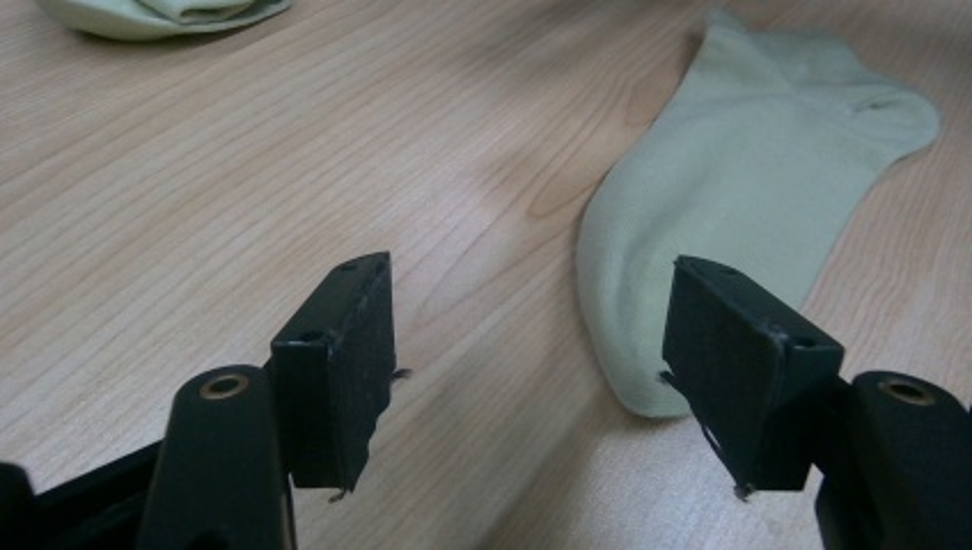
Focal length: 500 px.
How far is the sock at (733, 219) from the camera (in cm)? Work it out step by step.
True size ≈ 7.0 cm
Edge pixels: (638, 144), (812, 282)
Size in the image = √((812 - 638)² + (282 - 144)²) = 222 px
Depth = focal length × true size / size in the image = 500 × 7.0 / 222 = 15.8 cm
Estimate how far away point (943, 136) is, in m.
0.193
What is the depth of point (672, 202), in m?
0.160
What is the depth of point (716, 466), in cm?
11.9
